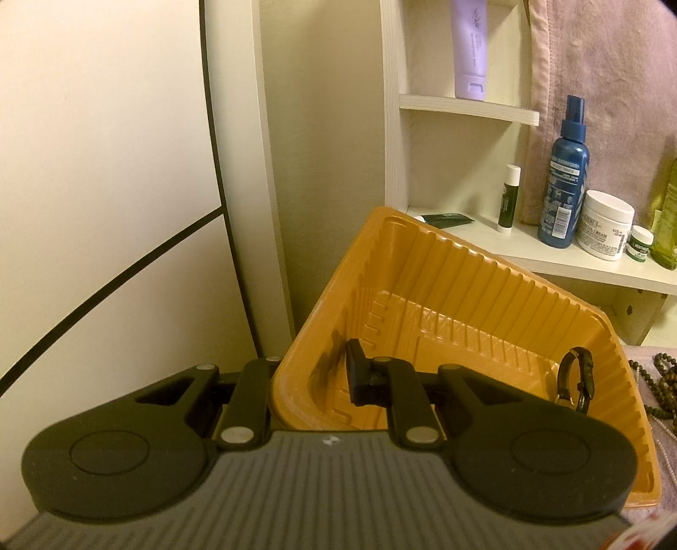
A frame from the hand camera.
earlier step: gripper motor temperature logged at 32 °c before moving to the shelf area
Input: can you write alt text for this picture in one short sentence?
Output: a dark gripper in front of a tilted ribbed plastic container, with toiletries on a shelf behind it.
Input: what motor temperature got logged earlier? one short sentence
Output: the gripper motor was logged at 32 °c.
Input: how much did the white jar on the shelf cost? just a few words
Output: can't tell from the photo
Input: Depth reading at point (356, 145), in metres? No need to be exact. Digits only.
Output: 0.35
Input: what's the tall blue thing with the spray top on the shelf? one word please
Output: bottle
